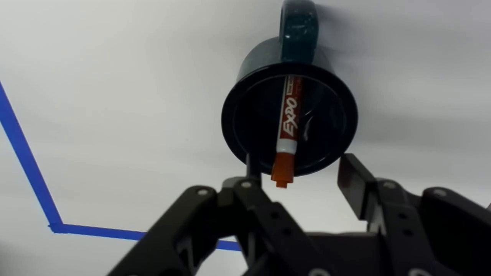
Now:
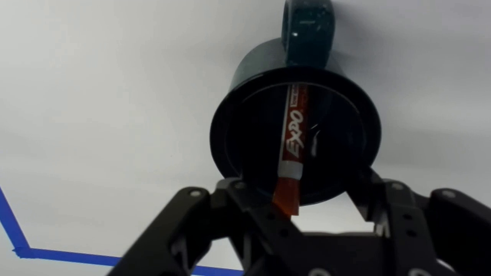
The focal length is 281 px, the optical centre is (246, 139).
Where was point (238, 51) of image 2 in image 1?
[242, 48]
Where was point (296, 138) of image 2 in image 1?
[291, 120]
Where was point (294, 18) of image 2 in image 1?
[286, 24]
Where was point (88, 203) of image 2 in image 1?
[114, 183]
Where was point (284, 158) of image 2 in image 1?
[281, 136]
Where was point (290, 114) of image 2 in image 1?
[286, 101]
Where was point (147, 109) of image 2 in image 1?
[165, 99]
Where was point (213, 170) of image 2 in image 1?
[225, 148]
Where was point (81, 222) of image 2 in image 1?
[108, 200]
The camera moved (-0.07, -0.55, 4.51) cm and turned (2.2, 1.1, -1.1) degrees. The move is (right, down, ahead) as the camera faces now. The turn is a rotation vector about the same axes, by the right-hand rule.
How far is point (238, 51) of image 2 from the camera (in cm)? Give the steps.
Same point in image 1: (242, 48)
Lens distortion: small
Without the rotation = (242, 48) rotated by (-2.2, -1.1, 1.1) degrees = (238, 60)
Disparity in y = 60 − 51 = 9 px, too small to triangulate
Estimated depth ≈ 23.7 cm
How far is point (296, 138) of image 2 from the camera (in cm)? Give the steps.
Same point in image 1: (291, 120)
Lens distortion: small
Without the rotation = (291, 120) rotated by (-2.2, -1.1, 1.1) degrees = (286, 132)
Disparity in x = 286 − 296 = -10 px
Pixels from centre = 286 − 246 = 40 px
Depth = (focal length × move right − pixels from centre × move ahead) ÷ disparity = (281 × (-0.07) − 40 × 4.51) ÷ (-10) = (-19.67 − 180.4) ÷ (-10) = -200.07 ÷ (-10) = 20.0 cm
